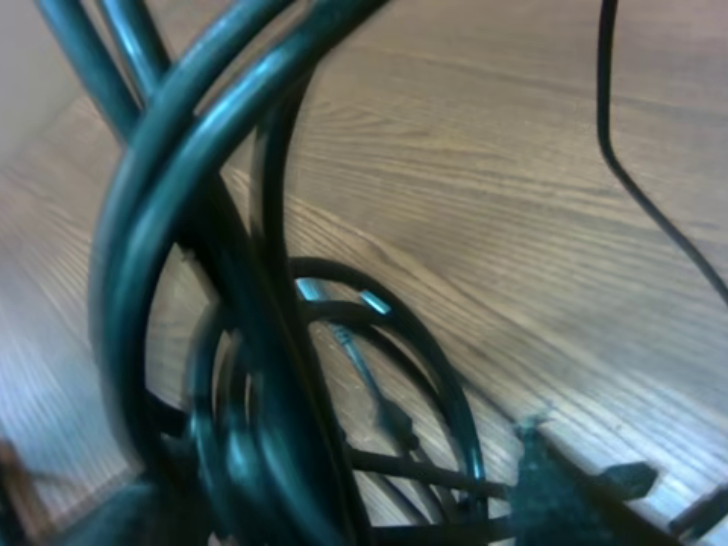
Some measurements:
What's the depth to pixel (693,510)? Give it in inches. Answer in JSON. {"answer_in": 9.9}
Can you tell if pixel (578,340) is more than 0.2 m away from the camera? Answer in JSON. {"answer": true}
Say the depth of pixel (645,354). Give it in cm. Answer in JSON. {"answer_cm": 29.8}
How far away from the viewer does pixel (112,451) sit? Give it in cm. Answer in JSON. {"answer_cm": 41.8}
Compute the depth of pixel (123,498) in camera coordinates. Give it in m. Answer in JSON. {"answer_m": 0.064}
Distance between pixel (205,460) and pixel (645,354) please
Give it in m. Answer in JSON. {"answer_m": 0.295}
